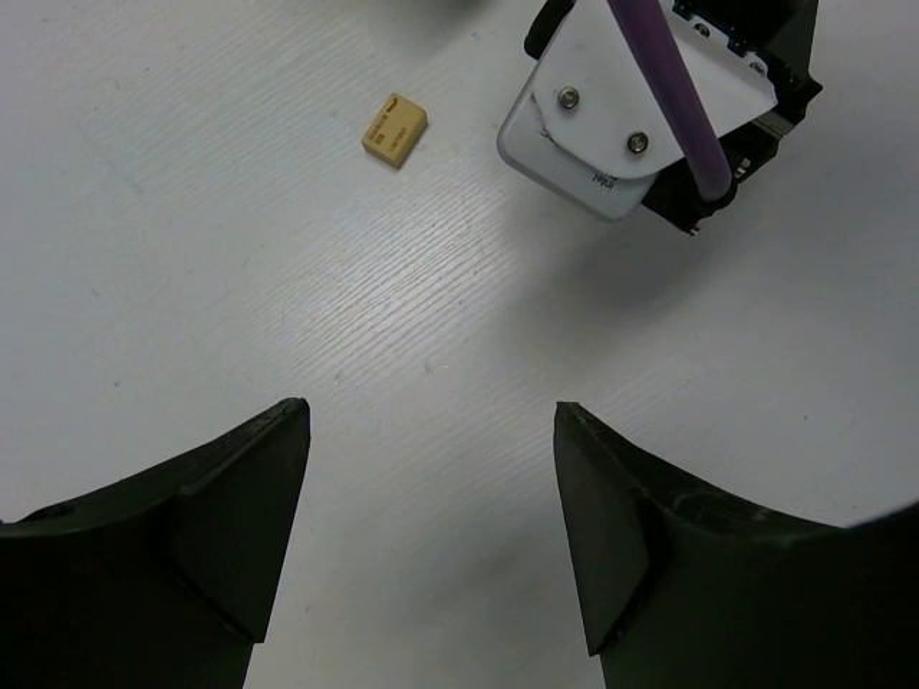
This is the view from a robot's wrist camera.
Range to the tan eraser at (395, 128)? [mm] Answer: 300 mm.
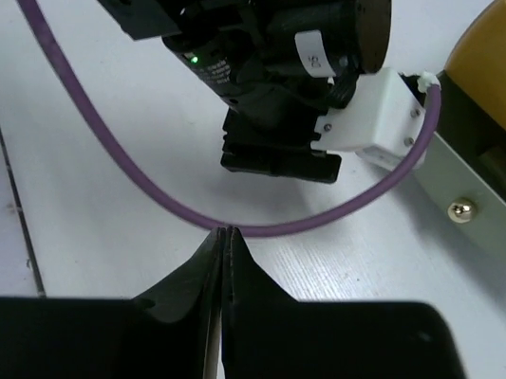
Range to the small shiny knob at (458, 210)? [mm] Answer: 324 mm.
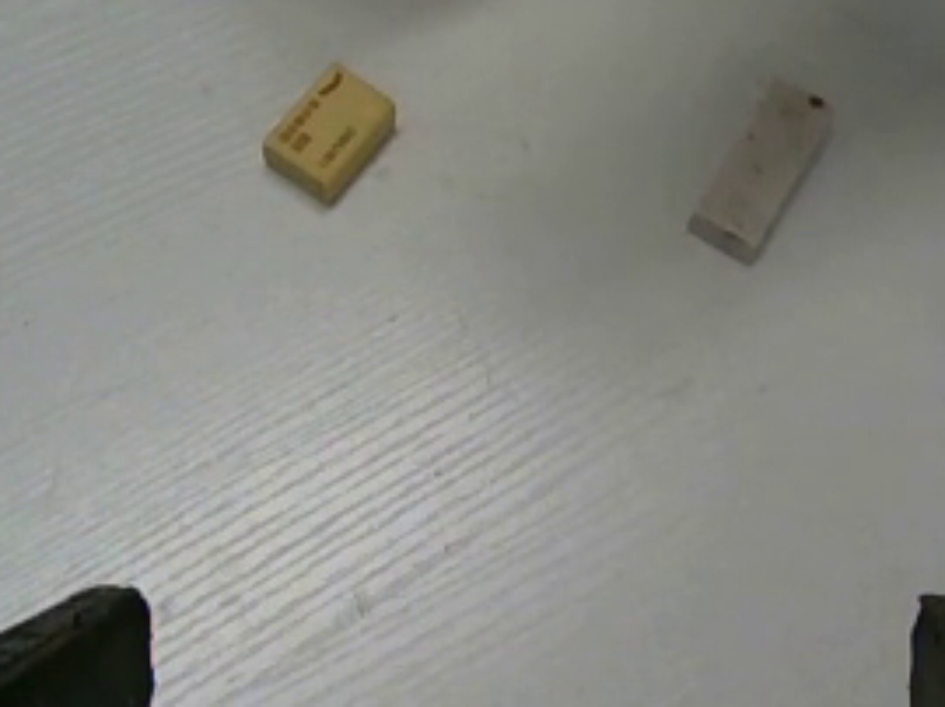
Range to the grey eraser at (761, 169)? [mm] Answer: 391 mm.
